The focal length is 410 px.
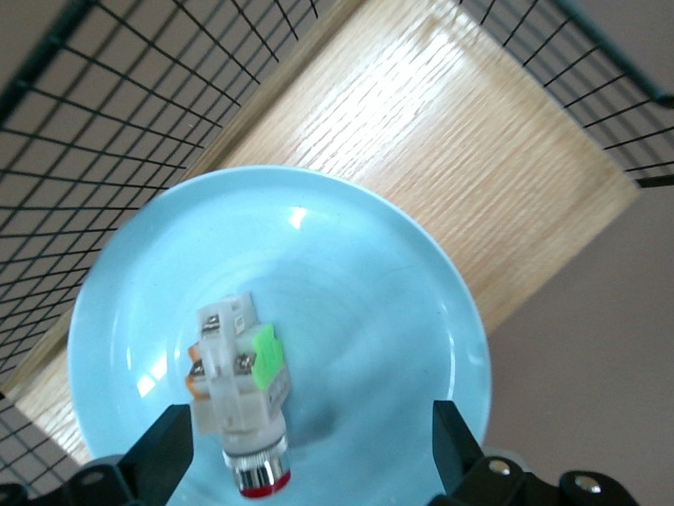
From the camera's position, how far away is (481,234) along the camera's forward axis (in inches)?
7.23

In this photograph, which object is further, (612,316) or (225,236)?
(612,316)

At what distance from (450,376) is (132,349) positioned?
0.470 feet

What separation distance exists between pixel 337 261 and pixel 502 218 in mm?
77

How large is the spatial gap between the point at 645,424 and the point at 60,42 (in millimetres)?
493

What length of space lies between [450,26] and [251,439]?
19.4 cm

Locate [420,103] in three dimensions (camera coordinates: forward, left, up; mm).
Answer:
(180, -36, 68)

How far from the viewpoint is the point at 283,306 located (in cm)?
18.0

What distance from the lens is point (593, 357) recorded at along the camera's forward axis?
1.150 ft

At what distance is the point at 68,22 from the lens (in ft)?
0.586

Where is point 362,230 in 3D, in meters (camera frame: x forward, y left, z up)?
(0.174, -0.010, 0.012)

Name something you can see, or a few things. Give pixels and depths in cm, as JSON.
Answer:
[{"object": "light-blue plate", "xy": [358, 285], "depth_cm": 17.9}, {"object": "red button", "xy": [243, 395], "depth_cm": 16.5}]

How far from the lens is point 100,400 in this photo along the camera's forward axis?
0.184 meters

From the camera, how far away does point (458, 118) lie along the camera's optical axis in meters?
0.180

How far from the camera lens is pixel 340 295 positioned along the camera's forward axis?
18.0cm

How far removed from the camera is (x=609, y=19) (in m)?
0.304
